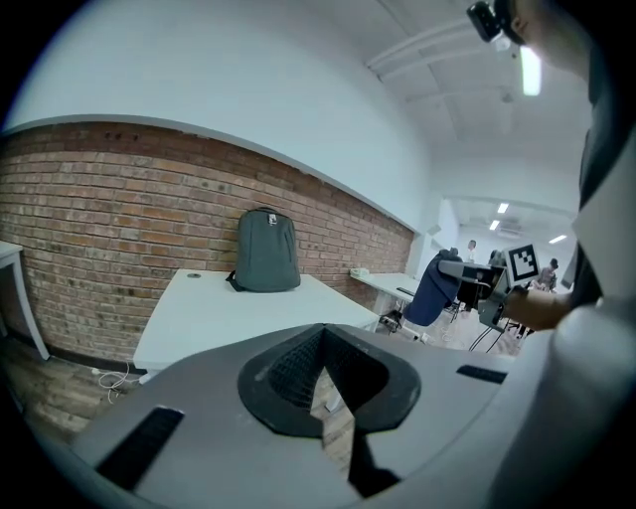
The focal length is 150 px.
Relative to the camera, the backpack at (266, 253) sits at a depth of 616 mm.
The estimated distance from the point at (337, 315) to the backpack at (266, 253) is 387 mm.
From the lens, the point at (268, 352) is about 67 mm away.
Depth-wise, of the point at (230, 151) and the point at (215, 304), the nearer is the point at (215, 304).
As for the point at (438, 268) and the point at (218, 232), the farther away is the point at (218, 232).
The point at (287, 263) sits 660 mm from the camera.
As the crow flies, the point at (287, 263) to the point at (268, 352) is 604 mm.
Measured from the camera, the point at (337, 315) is 556 mm away.
